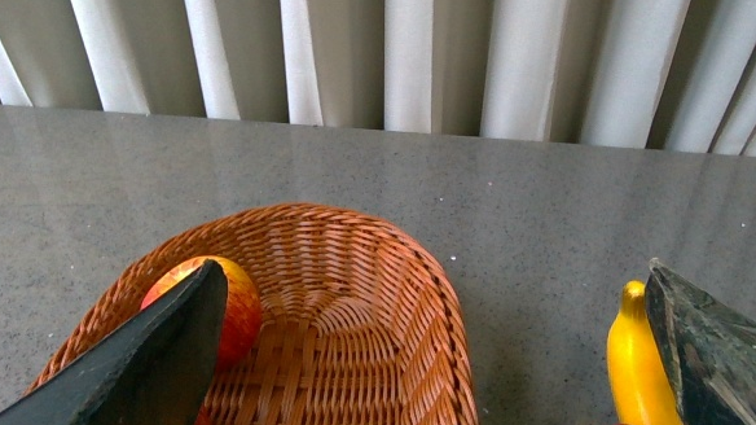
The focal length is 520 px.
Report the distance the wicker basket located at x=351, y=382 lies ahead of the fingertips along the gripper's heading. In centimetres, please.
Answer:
14
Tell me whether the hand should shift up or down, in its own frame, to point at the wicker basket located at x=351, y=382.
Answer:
down
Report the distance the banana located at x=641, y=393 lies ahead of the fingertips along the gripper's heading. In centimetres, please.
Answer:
12
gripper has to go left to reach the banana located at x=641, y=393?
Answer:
no
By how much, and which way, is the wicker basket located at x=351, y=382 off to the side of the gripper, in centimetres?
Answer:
left: 3
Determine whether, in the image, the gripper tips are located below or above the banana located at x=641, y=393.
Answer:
above
